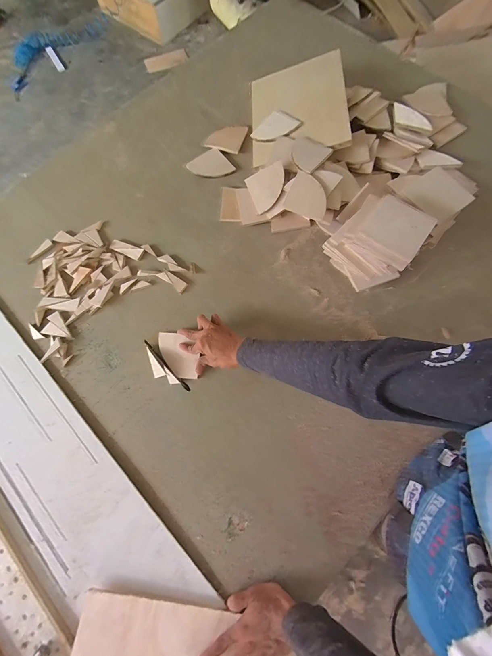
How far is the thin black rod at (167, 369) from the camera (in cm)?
63.3
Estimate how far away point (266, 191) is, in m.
0.70
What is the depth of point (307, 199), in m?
0.66
